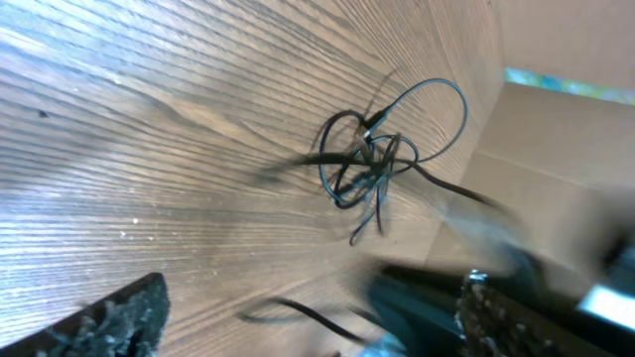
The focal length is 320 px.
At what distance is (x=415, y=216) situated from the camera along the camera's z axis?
2.295ft

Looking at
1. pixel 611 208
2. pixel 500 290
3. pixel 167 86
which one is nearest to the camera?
pixel 500 290

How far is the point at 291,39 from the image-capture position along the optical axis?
25.0cm

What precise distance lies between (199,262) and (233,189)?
66mm

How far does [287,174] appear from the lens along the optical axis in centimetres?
30.8

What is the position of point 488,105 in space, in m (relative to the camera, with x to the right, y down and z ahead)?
(0.453, -0.196, 0.854)

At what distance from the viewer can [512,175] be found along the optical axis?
884 millimetres

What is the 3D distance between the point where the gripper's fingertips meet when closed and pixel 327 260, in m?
0.363

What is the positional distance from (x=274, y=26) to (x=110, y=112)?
0.126 meters

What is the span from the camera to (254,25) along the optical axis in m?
0.221

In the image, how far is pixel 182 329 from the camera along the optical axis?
276 mm

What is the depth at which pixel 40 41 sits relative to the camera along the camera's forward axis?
14.0 centimetres

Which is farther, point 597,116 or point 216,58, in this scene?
point 597,116

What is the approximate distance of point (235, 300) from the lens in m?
0.320

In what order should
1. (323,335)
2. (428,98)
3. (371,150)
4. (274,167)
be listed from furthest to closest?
1. (323,335)
2. (428,98)
3. (371,150)
4. (274,167)

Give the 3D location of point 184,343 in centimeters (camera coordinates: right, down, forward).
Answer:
(-12.0, 14.7, 28.6)

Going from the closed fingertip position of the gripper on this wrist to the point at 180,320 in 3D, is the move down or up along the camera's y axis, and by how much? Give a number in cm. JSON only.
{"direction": "down", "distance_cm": 8.6}

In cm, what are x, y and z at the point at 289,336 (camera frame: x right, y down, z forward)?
(-4.1, 21.8, 44.5)

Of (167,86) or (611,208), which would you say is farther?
(611,208)

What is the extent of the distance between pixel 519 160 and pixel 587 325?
0.876 meters

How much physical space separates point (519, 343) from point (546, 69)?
37.15 inches

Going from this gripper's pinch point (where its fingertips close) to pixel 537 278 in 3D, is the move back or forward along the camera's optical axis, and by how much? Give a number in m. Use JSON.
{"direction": "forward", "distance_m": 0.060}

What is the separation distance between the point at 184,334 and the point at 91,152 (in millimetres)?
186

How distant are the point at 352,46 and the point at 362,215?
25.3 cm

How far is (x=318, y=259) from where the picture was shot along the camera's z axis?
42.7cm

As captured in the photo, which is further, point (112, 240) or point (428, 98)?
point (428, 98)

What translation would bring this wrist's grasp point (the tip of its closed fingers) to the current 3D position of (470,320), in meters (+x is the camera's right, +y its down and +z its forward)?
(0.044, 0.006, -0.006)
